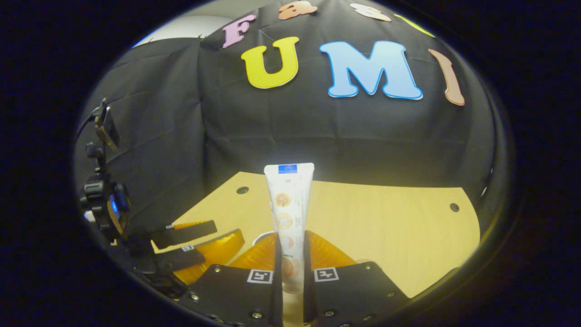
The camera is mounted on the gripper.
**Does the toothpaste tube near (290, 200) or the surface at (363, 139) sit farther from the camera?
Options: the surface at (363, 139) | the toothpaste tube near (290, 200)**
the surface at (363, 139)

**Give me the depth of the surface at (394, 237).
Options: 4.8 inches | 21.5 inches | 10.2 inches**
10.2 inches

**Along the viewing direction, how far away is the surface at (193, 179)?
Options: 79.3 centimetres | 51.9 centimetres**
79.3 centimetres

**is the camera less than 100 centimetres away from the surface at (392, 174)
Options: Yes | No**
Yes

